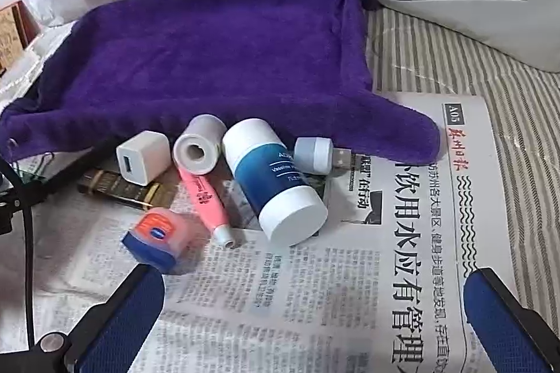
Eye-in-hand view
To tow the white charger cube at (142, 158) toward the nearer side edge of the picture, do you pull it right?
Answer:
No.
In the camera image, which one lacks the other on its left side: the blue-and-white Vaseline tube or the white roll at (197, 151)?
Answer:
The white roll.
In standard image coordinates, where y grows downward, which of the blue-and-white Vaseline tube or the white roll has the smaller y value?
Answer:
The white roll.
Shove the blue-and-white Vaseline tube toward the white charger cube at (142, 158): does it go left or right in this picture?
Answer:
Left.
